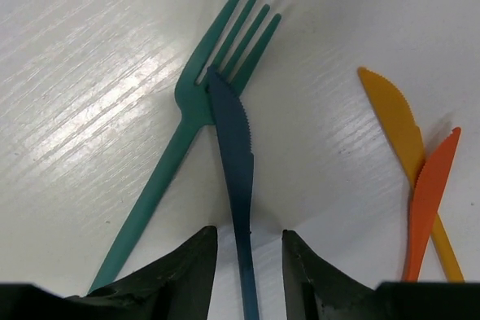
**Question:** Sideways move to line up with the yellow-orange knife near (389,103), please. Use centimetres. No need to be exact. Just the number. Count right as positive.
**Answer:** +6

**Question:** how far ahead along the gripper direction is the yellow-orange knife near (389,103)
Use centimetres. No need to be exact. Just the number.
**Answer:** 3

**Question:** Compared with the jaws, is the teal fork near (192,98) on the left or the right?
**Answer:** left

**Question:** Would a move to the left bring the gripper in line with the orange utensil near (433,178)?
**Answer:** No

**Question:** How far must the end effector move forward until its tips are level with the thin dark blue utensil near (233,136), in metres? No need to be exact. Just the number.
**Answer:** 0.02

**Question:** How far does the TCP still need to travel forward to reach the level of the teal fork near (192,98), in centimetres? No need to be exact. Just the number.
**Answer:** 2

